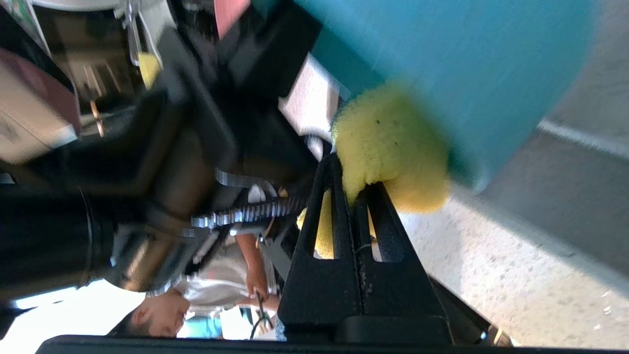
Tell me the distance from the viewpoint to the spot at pixel (151, 307). Report lengths in meters. Roughly is fine. Use a full sentence.
=> The spot at pixel (151, 307) sits 1.07 m from the camera.
Tell me the distance from the viewpoint to the spot at pixel (435, 231). Report lengths in meters. Roughly is fine. Use a full sentence.
=> The spot at pixel (435, 231) sits 0.32 m from the camera.
Tell me the distance from the viewpoint to the spot at pixel (606, 189). Report lengths in meters. Roughly is fine. Use a full sentence.
=> The spot at pixel (606, 189) sits 0.28 m from the camera.
Tell me the distance from the viewpoint to the spot at pixel (333, 98). Report lengths in meters. Roughly is fine. Use a full sentence.
=> The spot at pixel (333, 98) sits 0.39 m from the camera.
